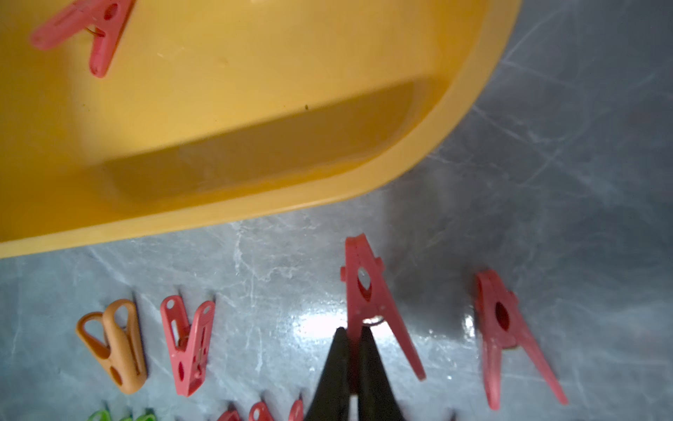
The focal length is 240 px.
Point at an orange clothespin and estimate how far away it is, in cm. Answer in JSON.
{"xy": [113, 346], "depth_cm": 15.0}
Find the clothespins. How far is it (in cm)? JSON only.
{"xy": [186, 375], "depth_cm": 14.1}
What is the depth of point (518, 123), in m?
0.10
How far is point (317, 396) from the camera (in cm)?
6.4
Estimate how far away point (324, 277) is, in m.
0.13
